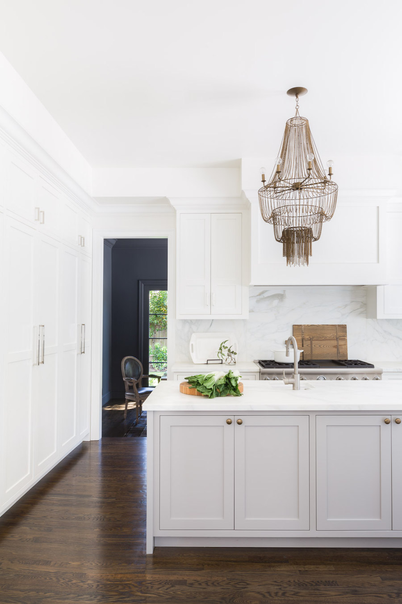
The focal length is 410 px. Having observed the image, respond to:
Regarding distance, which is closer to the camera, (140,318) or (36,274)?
(36,274)

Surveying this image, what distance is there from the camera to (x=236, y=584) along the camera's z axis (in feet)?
6.58

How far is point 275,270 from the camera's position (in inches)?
155

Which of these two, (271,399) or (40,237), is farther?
(40,237)

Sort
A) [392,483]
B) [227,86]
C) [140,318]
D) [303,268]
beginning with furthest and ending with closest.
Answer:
[140,318] > [303,268] > [227,86] > [392,483]

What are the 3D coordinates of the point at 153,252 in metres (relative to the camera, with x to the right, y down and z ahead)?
(-0.81, -0.85, 7.00)

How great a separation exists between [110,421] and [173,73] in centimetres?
426

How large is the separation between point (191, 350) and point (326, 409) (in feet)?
7.07

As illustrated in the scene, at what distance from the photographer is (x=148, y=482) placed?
225 cm

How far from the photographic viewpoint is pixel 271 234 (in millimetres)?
3953

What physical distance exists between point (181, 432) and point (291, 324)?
98.4 inches

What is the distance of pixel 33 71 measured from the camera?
2.54m

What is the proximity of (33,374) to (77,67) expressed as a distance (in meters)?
2.08

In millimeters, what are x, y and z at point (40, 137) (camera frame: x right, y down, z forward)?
(-1128, -1151, 2881)

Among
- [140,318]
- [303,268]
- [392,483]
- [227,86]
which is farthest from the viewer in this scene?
[140,318]

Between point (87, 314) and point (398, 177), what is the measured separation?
11.1 ft

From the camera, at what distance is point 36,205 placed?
3.06 metres

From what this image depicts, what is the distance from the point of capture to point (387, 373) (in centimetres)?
397

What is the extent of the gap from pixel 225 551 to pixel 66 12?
295cm

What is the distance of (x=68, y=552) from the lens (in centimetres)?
230

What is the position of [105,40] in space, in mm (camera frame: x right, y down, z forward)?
(-526, -1431, 2250)

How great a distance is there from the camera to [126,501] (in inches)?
116

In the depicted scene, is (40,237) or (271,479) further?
(40,237)
